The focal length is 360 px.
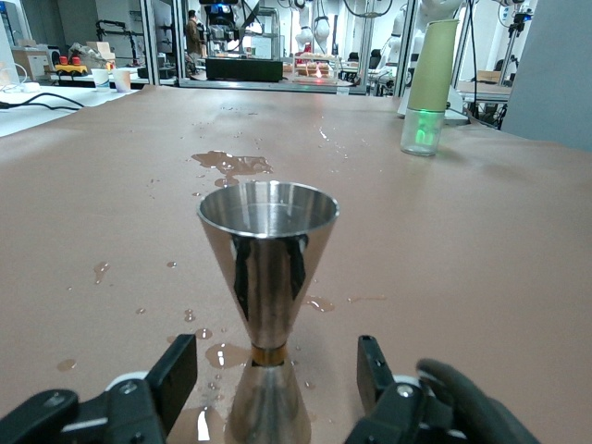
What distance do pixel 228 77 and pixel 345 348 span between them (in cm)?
231.9

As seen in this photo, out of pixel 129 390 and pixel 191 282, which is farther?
pixel 191 282

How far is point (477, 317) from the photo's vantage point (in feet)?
0.847

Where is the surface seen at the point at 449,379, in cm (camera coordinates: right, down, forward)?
(5.0, 5.1, 11.9)

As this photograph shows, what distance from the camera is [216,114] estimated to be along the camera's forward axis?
104.0cm

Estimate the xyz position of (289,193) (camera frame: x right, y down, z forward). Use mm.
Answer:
(-4, -12, 137)

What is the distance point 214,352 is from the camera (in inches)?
8.49

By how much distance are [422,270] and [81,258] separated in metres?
0.293

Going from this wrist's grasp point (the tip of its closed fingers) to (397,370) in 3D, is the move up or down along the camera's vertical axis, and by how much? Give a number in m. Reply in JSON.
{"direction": "down", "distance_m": 0.023}

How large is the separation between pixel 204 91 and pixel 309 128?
2.917ft

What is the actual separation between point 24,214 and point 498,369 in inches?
17.65

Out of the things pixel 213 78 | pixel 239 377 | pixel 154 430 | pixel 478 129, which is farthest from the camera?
pixel 213 78

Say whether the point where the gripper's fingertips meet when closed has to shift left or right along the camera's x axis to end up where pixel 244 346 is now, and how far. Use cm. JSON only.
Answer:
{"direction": "left", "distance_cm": 2.3}

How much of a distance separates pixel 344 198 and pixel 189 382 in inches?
13.80

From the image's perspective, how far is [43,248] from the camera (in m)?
0.312

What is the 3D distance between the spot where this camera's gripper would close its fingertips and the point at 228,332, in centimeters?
7.7

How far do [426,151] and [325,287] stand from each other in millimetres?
513

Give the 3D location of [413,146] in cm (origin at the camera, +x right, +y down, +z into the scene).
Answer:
(22.6, -15.7, 70.7)

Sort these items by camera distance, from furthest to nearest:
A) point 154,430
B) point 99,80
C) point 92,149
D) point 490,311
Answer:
point 99,80, point 92,149, point 490,311, point 154,430

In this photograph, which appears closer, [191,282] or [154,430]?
[154,430]

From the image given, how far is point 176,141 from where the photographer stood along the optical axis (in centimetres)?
70.9

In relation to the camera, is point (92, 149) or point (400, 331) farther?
point (92, 149)

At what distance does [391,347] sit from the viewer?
0.228 m

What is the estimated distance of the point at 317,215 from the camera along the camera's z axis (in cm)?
12.8

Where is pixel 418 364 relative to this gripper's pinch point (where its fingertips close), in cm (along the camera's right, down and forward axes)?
(7.6, 1.4, 3.2)

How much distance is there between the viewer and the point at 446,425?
10.1 cm

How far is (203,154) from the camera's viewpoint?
0.624 metres
